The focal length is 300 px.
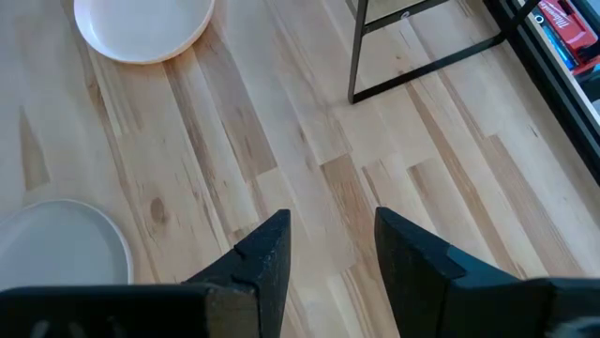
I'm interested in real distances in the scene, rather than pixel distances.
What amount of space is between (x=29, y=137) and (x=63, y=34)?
147mm

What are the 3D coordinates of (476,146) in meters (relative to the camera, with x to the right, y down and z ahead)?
(0.198, -0.026, 0.353)

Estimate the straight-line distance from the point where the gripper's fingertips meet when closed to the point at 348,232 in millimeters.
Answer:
245

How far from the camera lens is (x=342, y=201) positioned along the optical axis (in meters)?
0.352

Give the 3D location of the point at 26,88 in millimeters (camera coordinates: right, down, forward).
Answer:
(-371, -107, 400)

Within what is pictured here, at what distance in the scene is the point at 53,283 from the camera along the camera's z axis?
0.352 m

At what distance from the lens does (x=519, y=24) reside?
1.165 ft

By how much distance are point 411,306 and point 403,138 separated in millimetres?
305

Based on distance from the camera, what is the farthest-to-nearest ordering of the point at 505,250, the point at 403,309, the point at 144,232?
the point at 144,232 > the point at 505,250 > the point at 403,309

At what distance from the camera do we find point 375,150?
360 millimetres

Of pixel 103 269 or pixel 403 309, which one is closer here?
pixel 403 309

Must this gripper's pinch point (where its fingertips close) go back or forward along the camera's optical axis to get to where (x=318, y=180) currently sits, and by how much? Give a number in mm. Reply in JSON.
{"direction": "forward", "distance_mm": 248}

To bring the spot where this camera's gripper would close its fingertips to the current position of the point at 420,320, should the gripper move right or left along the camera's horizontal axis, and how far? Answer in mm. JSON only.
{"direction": "right", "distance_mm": 17}

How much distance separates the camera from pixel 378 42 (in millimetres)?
382

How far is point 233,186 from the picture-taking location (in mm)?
362

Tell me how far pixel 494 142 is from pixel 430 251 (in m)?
0.341

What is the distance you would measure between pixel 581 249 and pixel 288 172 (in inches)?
13.04

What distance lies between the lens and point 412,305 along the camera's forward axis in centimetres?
7.7

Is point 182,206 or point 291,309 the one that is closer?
point 291,309

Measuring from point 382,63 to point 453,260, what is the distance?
1.148ft

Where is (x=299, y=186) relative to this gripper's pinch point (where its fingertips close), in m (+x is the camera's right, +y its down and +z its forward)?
(-0.018, 0.001, 0.249)

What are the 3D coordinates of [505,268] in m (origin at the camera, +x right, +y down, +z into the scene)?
(0.217, 0.107, 0.329)

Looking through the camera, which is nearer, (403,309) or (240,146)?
(403,309)

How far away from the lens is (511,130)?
353 mm

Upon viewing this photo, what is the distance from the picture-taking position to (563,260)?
32.6 cm

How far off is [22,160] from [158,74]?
0.202 meters

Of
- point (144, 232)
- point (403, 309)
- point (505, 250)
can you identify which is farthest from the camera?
point (144, 232)
